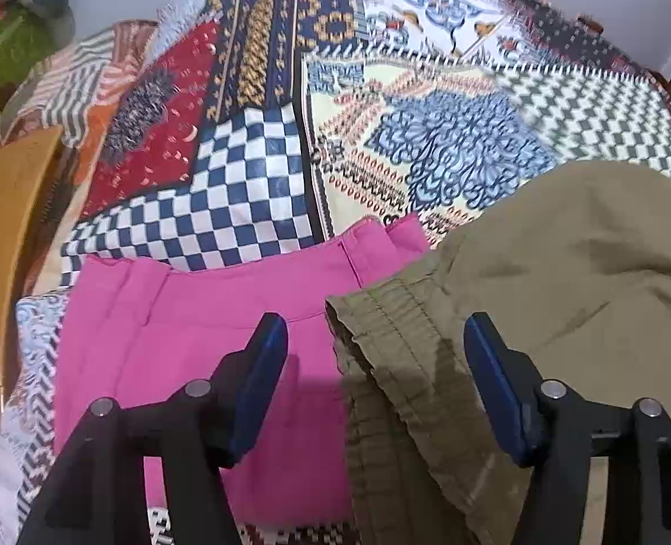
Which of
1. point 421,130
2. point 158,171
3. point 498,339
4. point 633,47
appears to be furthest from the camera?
point 633,47

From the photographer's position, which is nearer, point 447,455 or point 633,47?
point 447,455

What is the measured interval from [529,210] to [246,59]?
0.257 metres

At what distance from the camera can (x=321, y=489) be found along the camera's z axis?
0.477ft

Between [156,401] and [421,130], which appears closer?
[156,401]

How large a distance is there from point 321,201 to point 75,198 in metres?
0.304

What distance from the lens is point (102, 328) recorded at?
0.194 meters

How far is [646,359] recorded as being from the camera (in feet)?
0.400

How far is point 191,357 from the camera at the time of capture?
0.636 ft

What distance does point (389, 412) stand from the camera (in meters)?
0.146

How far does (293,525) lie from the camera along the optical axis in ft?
0.464

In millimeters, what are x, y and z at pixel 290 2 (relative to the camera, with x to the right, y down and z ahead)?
(-56, -272, 279)

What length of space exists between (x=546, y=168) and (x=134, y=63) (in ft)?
2.115

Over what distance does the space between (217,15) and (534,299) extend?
396mm

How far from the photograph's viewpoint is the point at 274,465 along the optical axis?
0.508 feet

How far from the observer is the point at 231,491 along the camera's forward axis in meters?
0.148

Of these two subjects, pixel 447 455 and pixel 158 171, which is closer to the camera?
pixel 447 455

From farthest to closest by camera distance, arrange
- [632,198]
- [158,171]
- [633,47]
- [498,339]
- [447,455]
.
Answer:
[633,47] → [158,171] → [632,198] → [447,455] → [498,339]

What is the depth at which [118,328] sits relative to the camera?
0.645 feet

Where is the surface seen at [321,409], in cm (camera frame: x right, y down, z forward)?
(-0.8, 6.9, 16.8)

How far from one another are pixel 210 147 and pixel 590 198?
26.3cm

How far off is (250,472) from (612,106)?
45.0 cm

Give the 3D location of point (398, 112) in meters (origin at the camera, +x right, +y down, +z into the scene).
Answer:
(0.042, -0.109, 0.219)
